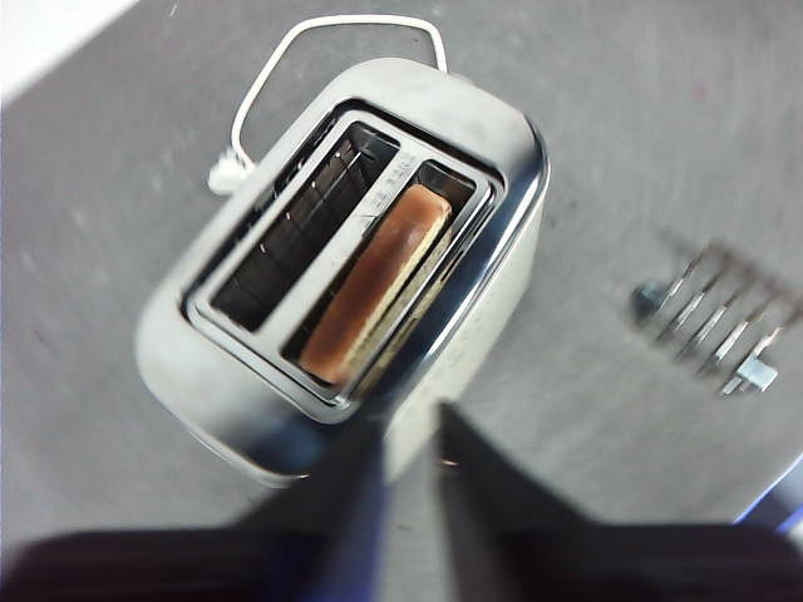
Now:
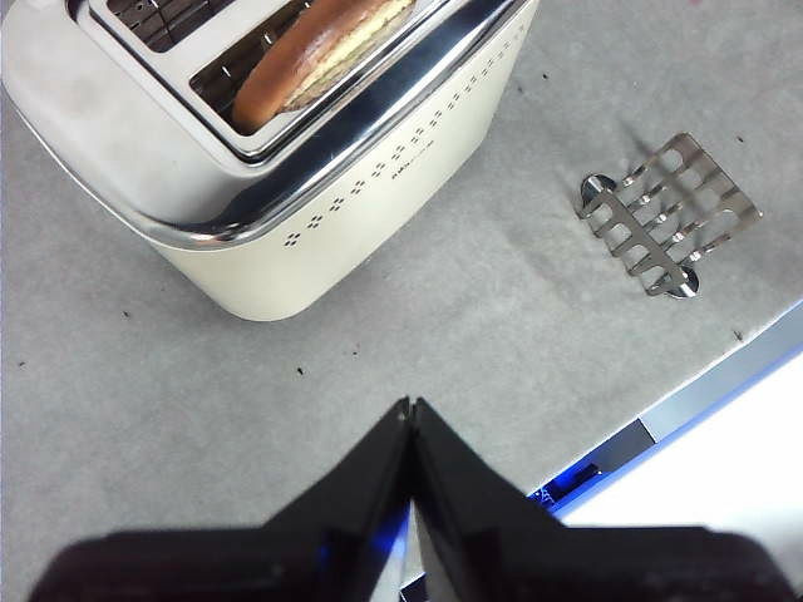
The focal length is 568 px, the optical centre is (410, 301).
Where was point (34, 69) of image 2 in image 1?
[165, 368]
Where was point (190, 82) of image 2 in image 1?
[280, 351]
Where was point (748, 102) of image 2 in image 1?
[778, 183]
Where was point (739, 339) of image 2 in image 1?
out of view
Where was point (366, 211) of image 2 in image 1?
[436, 395]
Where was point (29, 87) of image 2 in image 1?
[163, 384]
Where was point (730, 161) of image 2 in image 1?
[773, 245]
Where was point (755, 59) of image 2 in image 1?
[776, 140]
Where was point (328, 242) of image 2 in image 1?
[408, 430]
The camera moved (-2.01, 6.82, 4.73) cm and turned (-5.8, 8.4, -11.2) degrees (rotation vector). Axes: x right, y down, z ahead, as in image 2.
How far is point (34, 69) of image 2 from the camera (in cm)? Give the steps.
Same point in image 1: (165, 368)
Lens distortion: small
Without the rotation = (165, 368) rotated by (5.8, -8.4, 11.2) degrees = (57, 252)
Shift in y = 252 - 69 = 183 px
Pixels from centre = 252 - 301 = -49 px
Depth = (focal length × move down - pixels from centre × move ahead) / shift = (568 × 6.82 - (-49) × 4.73) / 183 = (3873.76 - (-231.77)) / 183 = 4105.53 / 183 = 22.4 cm
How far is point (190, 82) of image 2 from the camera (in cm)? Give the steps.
Same point in image 1: (280, 351)
Lens distortion: small
Without the rotation = (280, 351) rotated by (5.8, -8.4, 11.2) degrees = (187, 259)
Shift in y = 259 - 82 = 177 px
Pixels from centre = 259 - 301 = -42 px
Depth = (focal length × move down - pixels from centre × move ahead) / shift = (568 × 6.82 - (-42) × 4.73) / 177 = (3873.76 - (-198.66)) / 177 = 4072.42 / 177 = 23.0 cm
